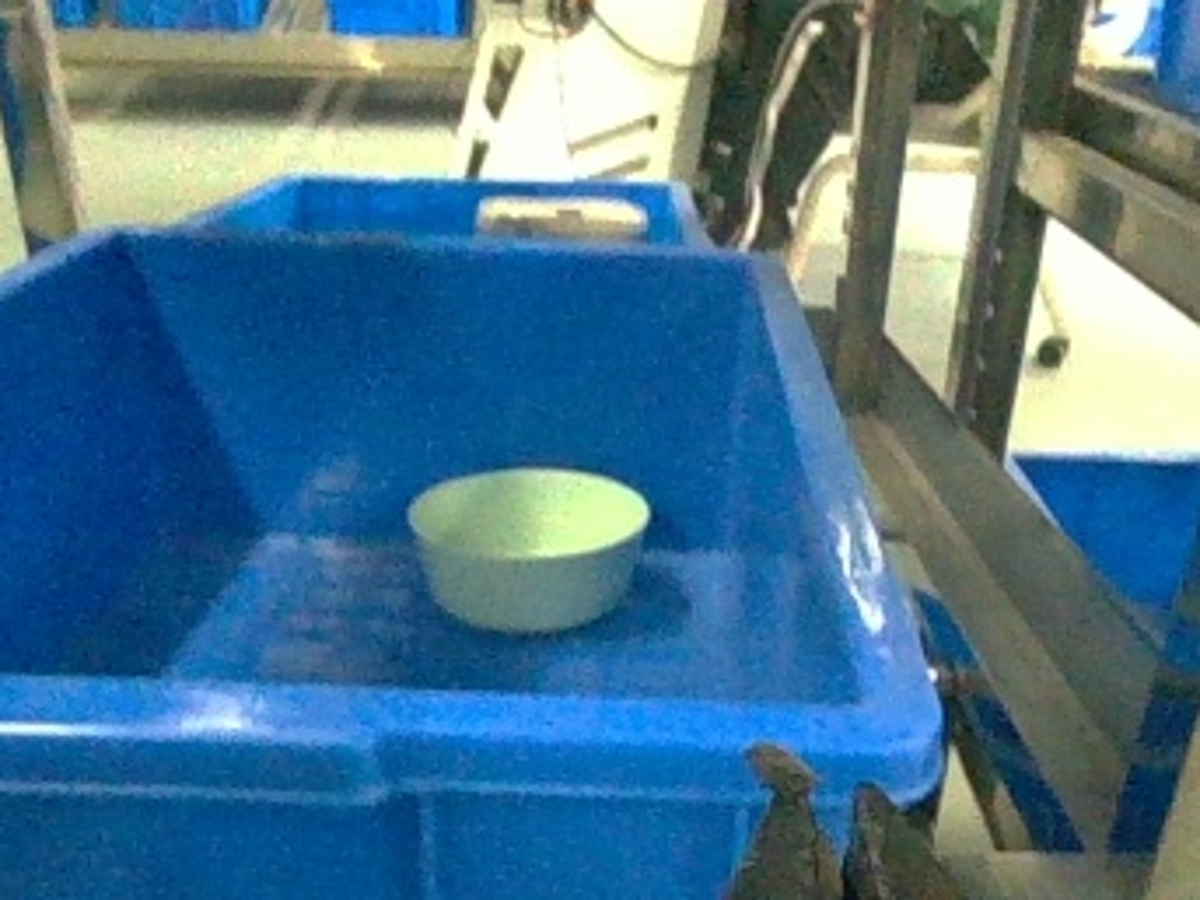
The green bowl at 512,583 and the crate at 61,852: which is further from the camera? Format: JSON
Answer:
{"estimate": "green bowl"}
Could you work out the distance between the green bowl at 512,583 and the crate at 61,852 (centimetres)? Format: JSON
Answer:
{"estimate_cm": 36.2}
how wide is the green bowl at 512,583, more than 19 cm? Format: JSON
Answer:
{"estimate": false}
